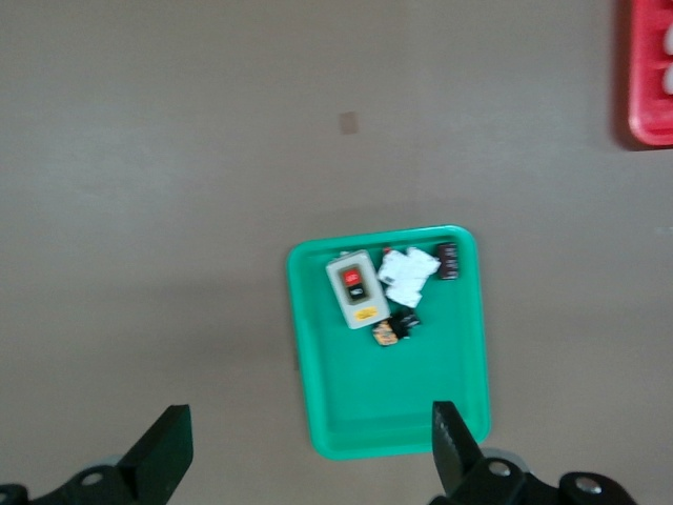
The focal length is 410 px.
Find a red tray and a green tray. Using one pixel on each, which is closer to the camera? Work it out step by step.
Red tray: at (650, 105), depth ≈ 54.5 cm
Green tray: at (370, 394), depth ≈ 62.0 cm
Depths: 54.5 < 62.0
Closer to the camera: red tray
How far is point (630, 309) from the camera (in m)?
0.590
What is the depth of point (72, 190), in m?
0.595
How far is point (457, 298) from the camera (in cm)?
59.4
